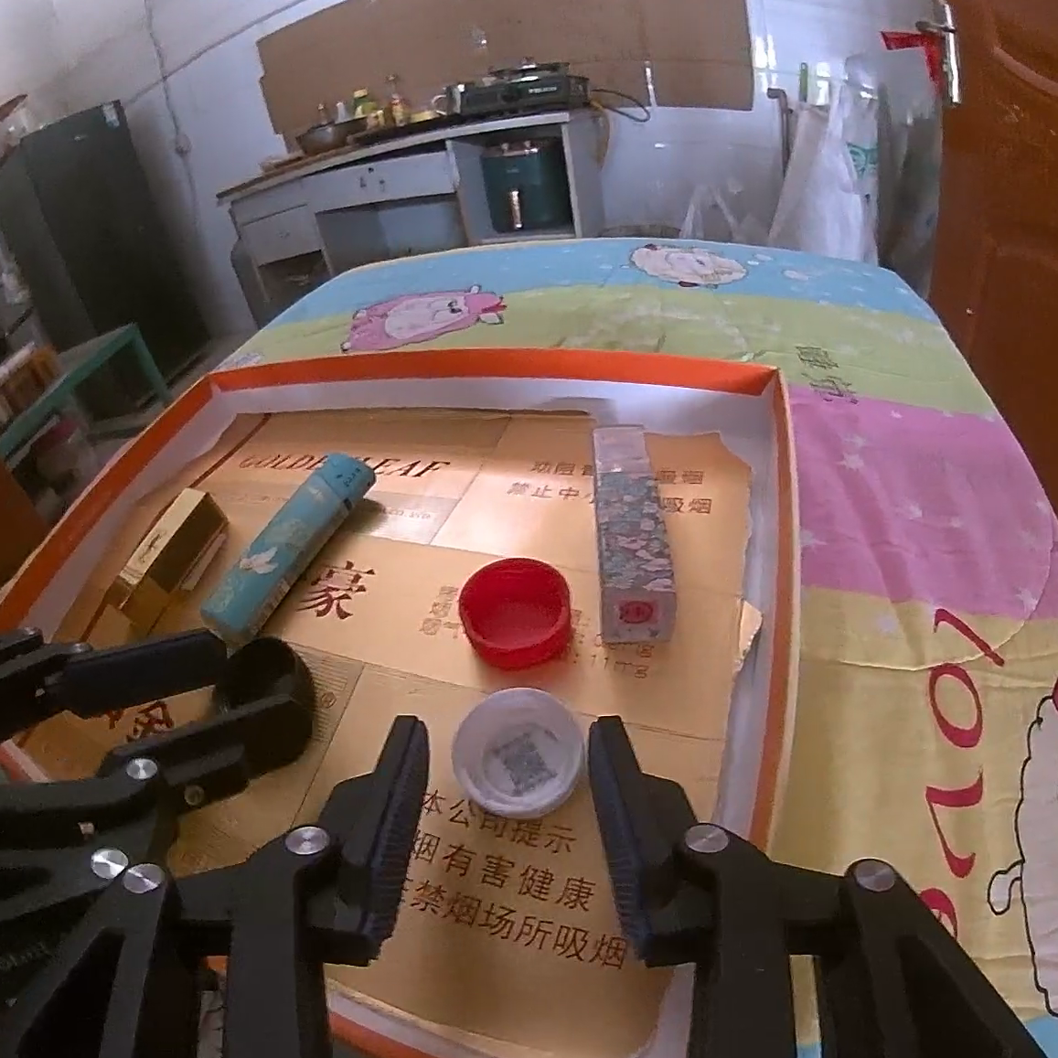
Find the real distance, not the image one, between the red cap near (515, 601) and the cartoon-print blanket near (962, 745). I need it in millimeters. Around 137 millimeters.
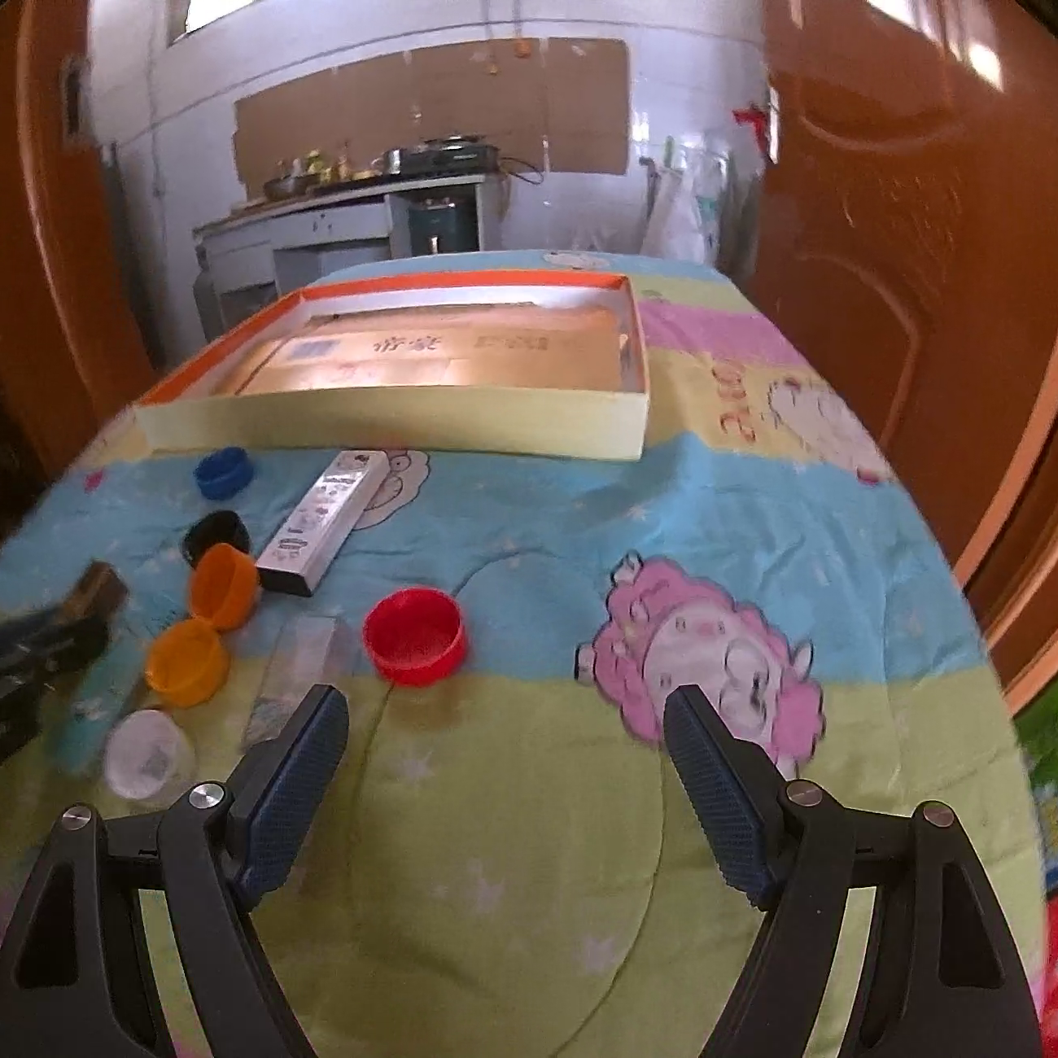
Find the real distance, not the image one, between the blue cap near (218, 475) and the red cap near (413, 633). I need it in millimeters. Around 151 millimeters.
